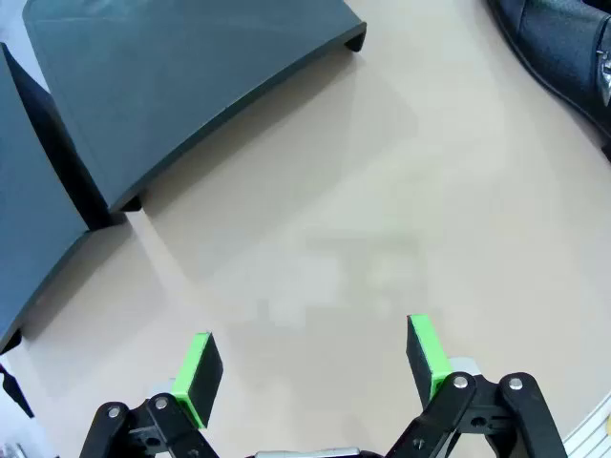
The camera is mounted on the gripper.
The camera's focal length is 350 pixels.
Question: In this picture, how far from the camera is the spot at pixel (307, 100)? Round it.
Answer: approximately 0.26 m

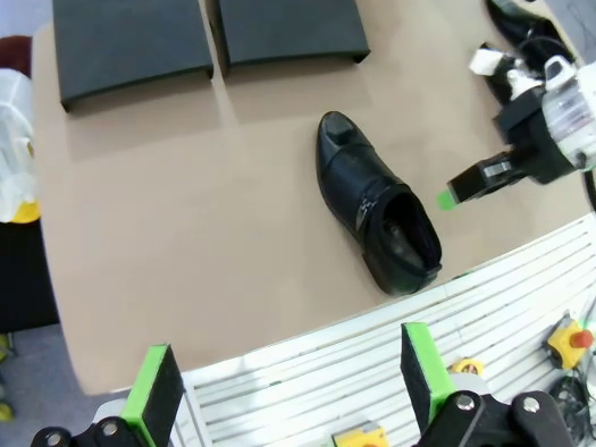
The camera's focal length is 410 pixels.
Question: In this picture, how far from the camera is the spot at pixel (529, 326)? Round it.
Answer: approximately 0.74 m

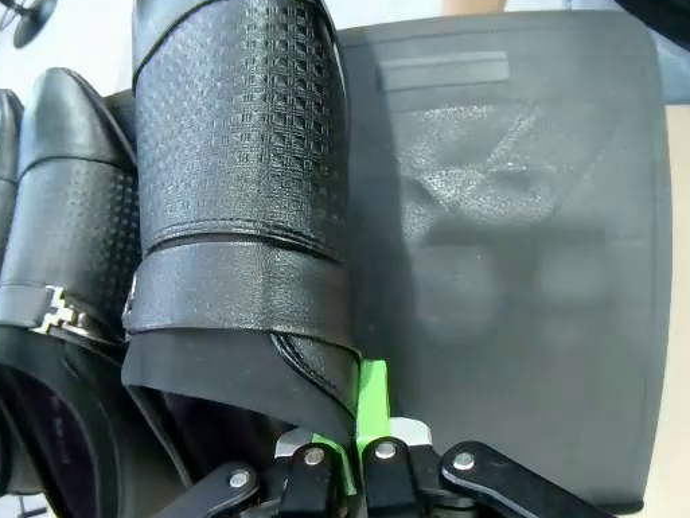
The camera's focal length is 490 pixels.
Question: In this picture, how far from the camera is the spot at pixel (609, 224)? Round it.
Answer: approximately 0.20 m

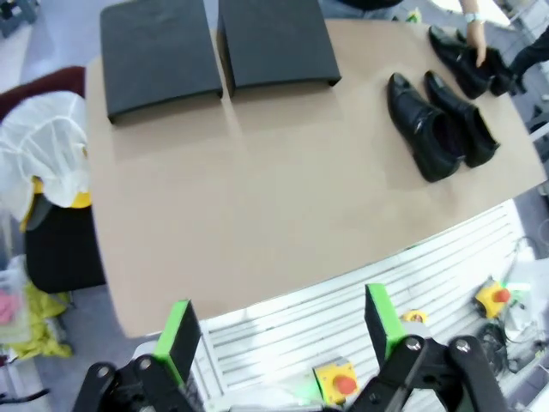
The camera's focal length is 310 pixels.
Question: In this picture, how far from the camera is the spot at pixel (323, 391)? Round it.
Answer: approximately 0.55 m

